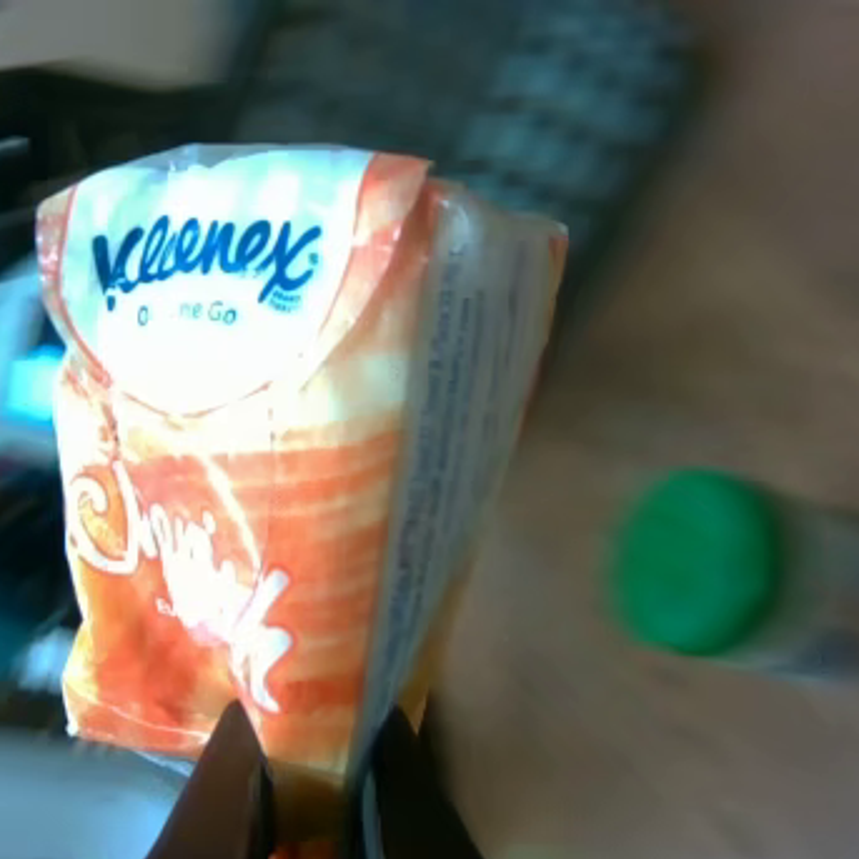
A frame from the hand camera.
1. open gripper how much for the orange-and-white tissue pack?
5.1 cm
2. How far back from the lens is the orange-and-white tissue pack?
7.5 cm
